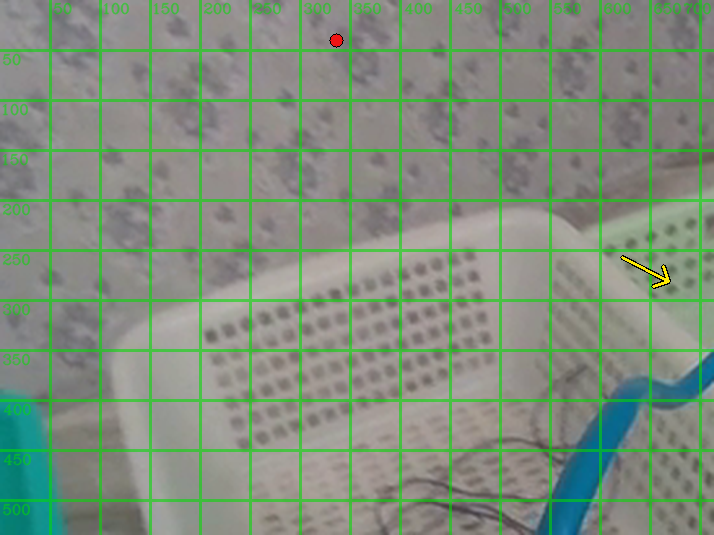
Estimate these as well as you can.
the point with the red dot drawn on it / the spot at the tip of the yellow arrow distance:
0.267m
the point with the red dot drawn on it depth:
0.675m
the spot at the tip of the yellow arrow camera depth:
0.644m
